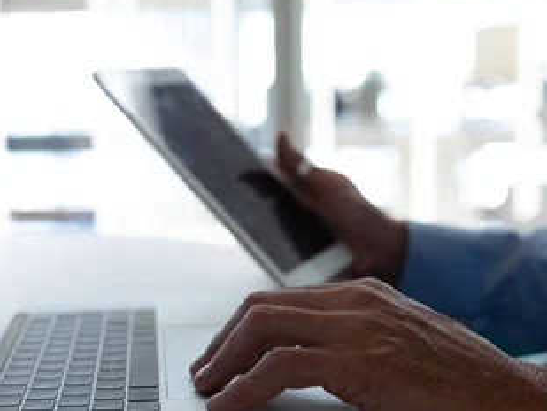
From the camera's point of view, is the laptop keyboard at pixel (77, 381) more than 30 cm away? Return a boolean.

True

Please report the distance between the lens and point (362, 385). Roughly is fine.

61 cm.

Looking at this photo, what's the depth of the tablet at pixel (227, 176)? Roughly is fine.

90 cm.

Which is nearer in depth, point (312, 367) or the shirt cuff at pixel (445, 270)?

Point (312, 367).

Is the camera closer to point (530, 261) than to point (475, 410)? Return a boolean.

False

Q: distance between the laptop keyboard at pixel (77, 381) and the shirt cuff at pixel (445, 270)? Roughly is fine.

37 cm.

